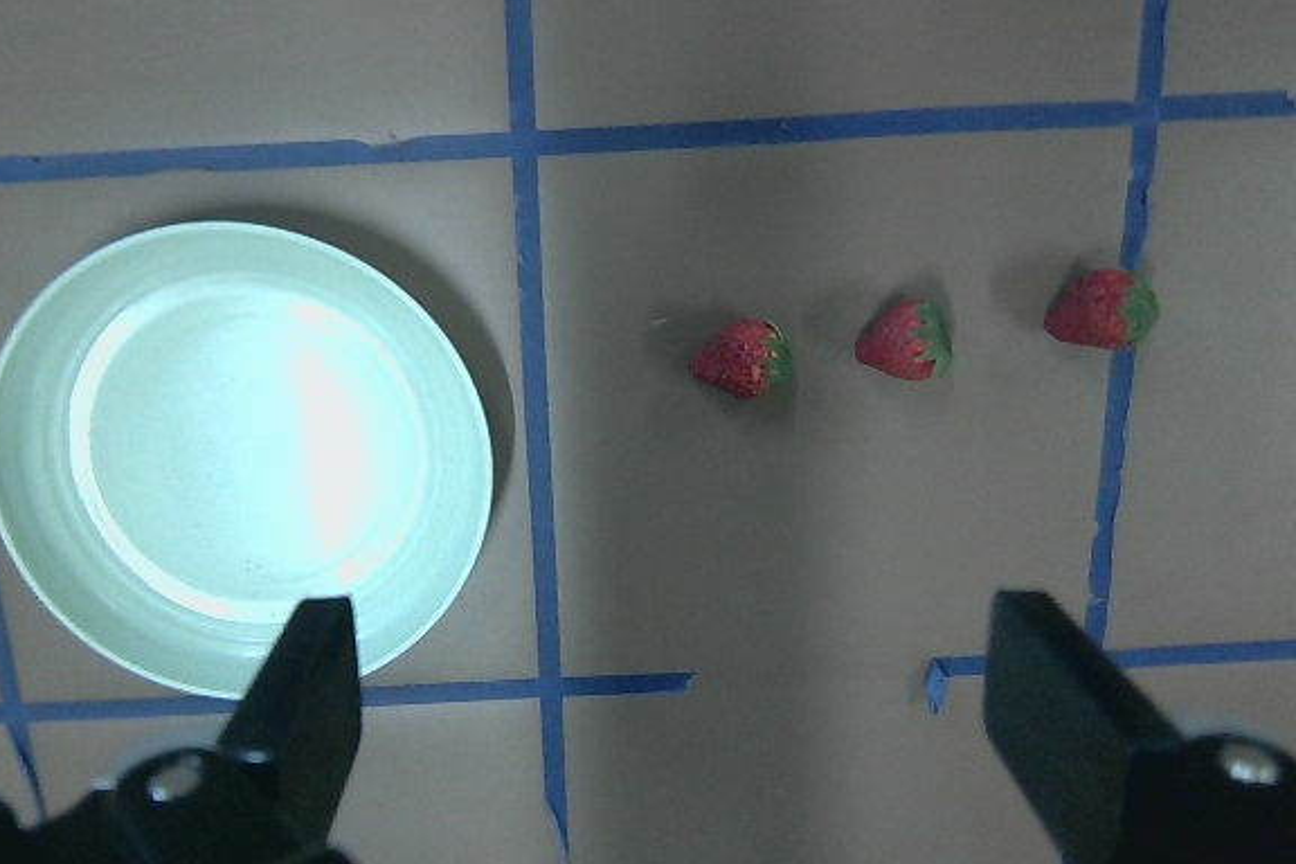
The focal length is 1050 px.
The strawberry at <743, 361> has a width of 3.3 centimeters.
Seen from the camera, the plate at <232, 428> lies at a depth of 42.4 centimeters.
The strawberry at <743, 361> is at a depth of 39.7 centimeters.
